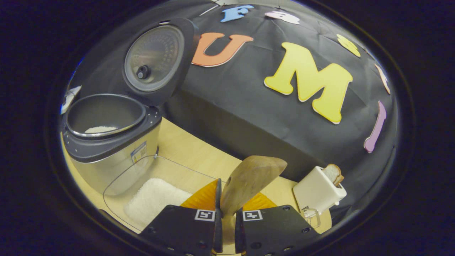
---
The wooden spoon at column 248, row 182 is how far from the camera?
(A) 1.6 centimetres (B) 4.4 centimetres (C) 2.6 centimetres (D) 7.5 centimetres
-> (D) 7.5 centimetres
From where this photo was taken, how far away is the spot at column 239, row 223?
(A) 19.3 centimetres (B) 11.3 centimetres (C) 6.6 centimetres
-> (C) 6.6 centimetres
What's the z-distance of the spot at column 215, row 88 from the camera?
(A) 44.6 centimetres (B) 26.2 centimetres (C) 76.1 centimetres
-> (A) 44.6 centimetres
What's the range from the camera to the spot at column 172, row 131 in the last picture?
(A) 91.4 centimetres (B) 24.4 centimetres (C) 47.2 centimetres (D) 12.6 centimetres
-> (C) 47.2 centimetres
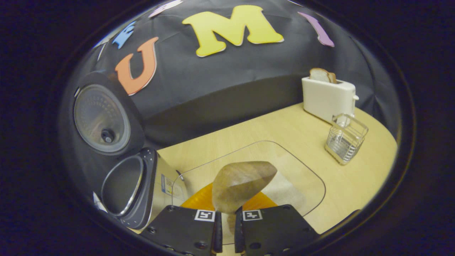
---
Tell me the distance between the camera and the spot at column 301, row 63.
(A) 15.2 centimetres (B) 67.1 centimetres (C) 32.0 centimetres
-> (C) 32.0 centimetres
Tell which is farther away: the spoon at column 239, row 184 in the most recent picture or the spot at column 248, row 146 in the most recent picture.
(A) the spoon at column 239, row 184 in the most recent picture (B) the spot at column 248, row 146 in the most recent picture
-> (B) the spot at column 248, row 146 in the most recent picture
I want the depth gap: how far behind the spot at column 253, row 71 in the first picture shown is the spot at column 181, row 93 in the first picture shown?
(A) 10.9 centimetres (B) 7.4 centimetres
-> (A) 10.9 centimetres
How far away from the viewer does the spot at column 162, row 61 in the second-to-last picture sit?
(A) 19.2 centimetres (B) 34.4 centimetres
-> (A) 19.2 centimetres
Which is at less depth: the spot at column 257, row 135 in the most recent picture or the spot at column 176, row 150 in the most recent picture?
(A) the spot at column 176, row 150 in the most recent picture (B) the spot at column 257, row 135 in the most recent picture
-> (B) the spot at column 257, row 135 in the most recent picture
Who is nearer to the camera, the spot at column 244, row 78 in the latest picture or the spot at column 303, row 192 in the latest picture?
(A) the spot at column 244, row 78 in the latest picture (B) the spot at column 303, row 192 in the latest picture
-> (B) the spot at column 303, row 192 in the latest picture
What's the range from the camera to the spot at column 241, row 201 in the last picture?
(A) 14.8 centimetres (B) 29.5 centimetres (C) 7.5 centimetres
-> (C) 7.5 centimetres
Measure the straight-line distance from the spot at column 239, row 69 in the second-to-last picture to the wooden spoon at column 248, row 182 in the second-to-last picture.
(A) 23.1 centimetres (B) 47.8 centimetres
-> (B) 47.8 centimetres
